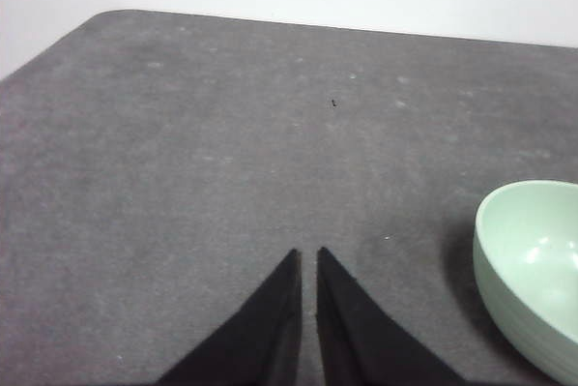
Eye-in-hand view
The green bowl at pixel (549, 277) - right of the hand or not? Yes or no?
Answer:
Yes
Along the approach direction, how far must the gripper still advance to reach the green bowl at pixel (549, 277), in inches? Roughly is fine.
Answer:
5 inches or so.
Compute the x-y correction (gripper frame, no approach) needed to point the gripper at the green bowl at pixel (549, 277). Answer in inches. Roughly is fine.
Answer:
It's 6 inches to the right and 4 inches down.
